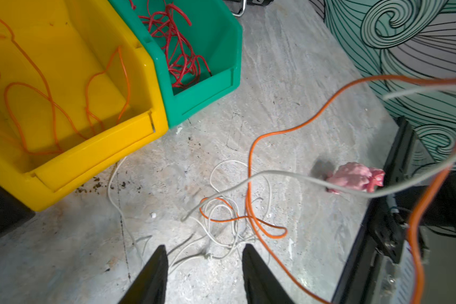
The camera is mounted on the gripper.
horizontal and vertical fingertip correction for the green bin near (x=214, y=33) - Right by 16 millimetres, up by 108 millimetres
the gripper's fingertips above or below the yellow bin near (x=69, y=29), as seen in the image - Below
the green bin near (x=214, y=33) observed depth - 222 millimetres
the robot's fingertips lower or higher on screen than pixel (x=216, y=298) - Higher
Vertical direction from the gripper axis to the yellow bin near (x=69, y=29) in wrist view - Up
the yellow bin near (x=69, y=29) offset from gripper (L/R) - Left by 151 millimetres
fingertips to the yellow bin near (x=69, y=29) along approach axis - 179 millimetres
